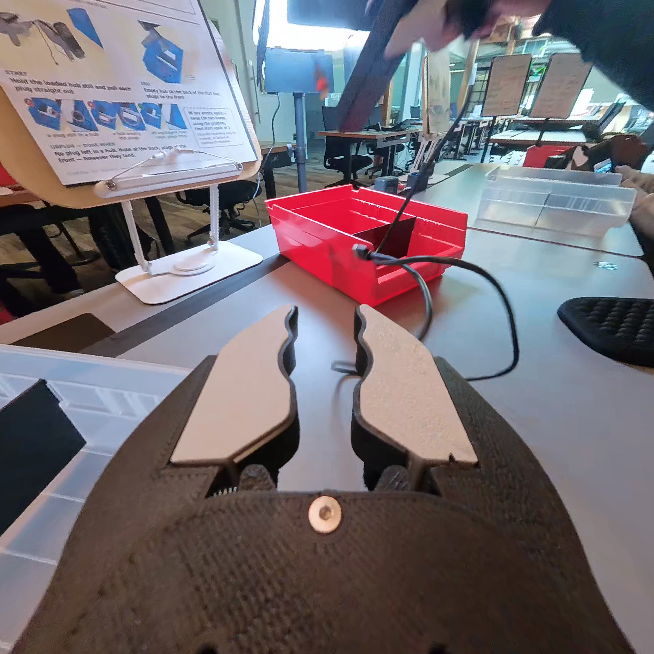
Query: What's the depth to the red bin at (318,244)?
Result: Estimated at 0.430 meters.
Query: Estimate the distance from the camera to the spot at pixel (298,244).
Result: The spot at pixel (298,244) sits about 0.482 meters away.
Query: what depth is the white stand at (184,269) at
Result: About 0.491 meters.
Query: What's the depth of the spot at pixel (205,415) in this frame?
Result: Somewhere near 0.073 meters.
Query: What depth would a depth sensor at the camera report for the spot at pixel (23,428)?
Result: The spot at pixel (23,428) sits about 0.190 meters away.
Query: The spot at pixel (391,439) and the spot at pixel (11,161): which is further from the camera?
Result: The spot at pixel (11,161) is deeper.
